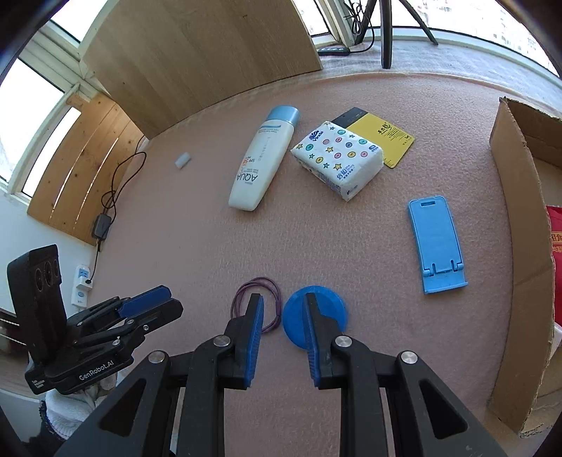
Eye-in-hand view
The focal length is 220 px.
Prompt: Depth estimate for the point at (343,210), please.
Options: 17.9 cm | 8.4 cm | 82.2 cm | 38.4 cm
Response: 17.9 cm

Prompt: The point at (416,232) is how far from the camera?
Options: 29.7 cm | 20.4 cm | 14.0 cm
Response: 14.0 cm

Prompt: Which is further off, the point at (364,354) or the point at (370,216)?
Options: the point at (364,354) | the point at (370,216)
Response: the point at (370,216)

Prompt: Please verify whether the lens is less than 50 cm from the point at (154,268).
Options: Yes | No
Response: Yes

Prompt: Depth estimate for the point at (209,351), please.
Options: 13.9 cm | 7.1 cm
Response: 7.1 cm

Prompt: Give the 3D distance separating the point at (209,351) and the point at (154,268).
Options: 15.3 cm | 26.3 cm | 77.8 cm | 45.2 cm
Response: 26.3 cm

Prompt: is the point at (319,319) closer than 7.2 cm to the camera
Options: Yes | No
Response: No

